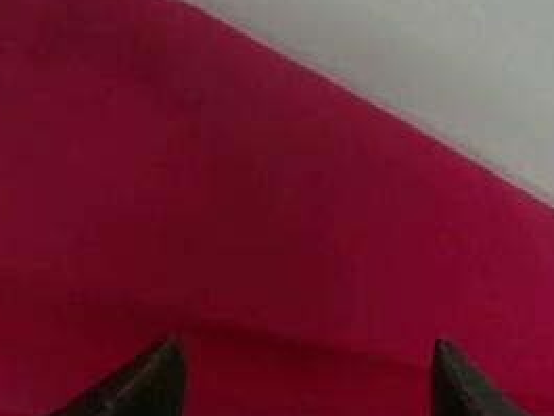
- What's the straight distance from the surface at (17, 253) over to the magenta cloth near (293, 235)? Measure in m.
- 0.066 m.
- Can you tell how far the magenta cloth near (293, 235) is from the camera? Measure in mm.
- 208 mm.
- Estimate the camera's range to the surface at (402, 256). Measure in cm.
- 21.7 cm.
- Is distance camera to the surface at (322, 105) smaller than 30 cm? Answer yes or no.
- Yes.
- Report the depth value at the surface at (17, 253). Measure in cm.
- 19.2 cm.
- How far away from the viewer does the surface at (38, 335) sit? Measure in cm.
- 19.3 cm.
